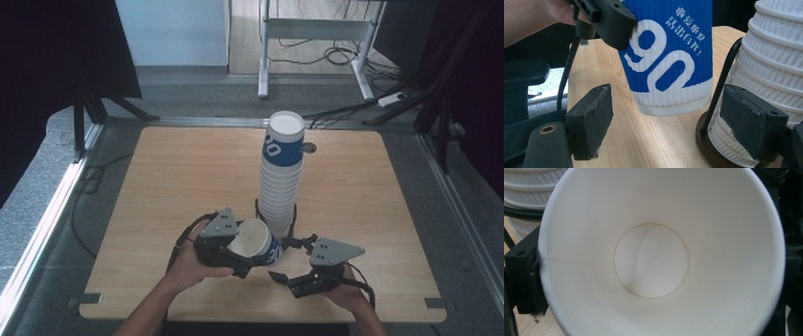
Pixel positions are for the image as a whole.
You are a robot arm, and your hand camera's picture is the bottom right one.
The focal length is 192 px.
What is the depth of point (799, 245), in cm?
12.7
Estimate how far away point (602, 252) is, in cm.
11.2
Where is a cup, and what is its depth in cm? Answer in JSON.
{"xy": [655, 249], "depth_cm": 12.7}
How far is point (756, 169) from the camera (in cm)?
14.9
